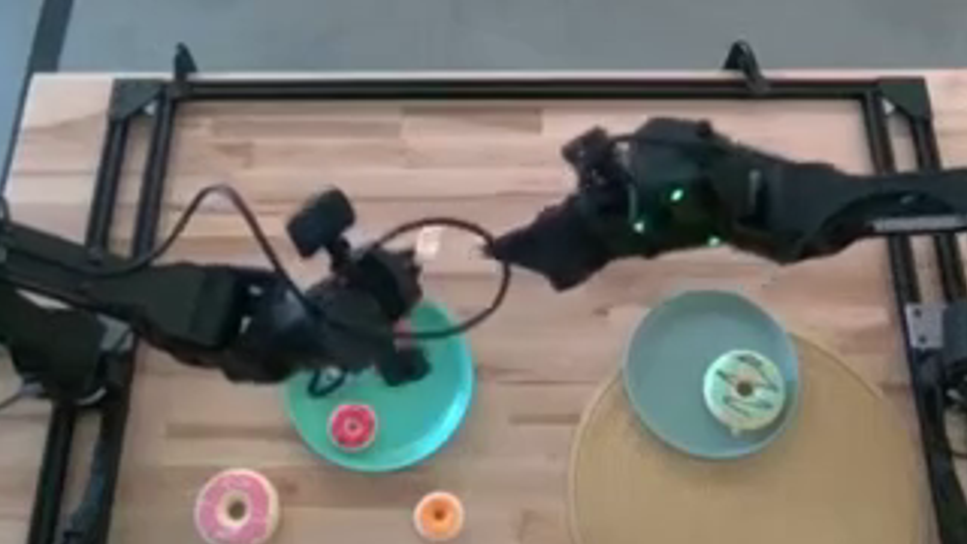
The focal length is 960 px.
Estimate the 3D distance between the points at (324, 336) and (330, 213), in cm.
15.4
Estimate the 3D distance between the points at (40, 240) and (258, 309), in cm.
16.4
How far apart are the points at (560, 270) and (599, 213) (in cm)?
8.0
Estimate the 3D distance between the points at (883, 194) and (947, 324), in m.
0.285
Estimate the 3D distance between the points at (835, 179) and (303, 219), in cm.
44.9
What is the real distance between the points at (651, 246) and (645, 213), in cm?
2.8
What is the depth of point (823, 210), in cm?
72.8
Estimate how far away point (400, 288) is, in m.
0.794
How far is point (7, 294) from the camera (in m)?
0.834
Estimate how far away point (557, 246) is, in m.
0.739
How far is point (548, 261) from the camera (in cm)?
74.3
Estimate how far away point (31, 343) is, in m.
0.867
